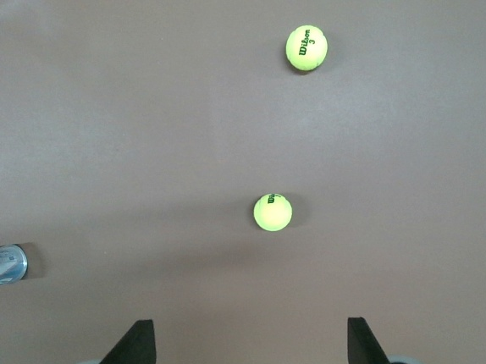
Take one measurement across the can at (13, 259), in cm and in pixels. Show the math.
True span: about 7.3 cm
Edge pixels: (13, 245), (13, 282)
Span in pixels = 282 - 245 = 37 px
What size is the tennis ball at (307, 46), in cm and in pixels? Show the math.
True span: about 6.7 cm
Edge pixels: (291, 63), (322, 32)
Span in pixels = sqrt((322 - 291)^2 + (63 - 32)^2) = 44 px
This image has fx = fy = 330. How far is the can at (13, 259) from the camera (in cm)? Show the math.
Depth = focal length * true span / span in pixels = 330 * 7.3 / 37 = 65.1 cm
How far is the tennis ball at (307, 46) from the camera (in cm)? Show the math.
Depth = focal length * true span / span in pixels = 330 * 6.7 / 44 = 50.2 cm
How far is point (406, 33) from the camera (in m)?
0.559
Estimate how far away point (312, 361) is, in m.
0.683
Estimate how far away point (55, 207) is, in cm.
64.2
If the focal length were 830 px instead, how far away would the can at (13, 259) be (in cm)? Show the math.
Depth = focal length * true span / span in pixels = 830 * 7.3 / 37 = 163.8 cm
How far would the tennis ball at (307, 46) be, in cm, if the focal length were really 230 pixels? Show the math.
Depth = focal length * true span / span in pixels = 230 * 6.7 / 44 = 35.0 cm
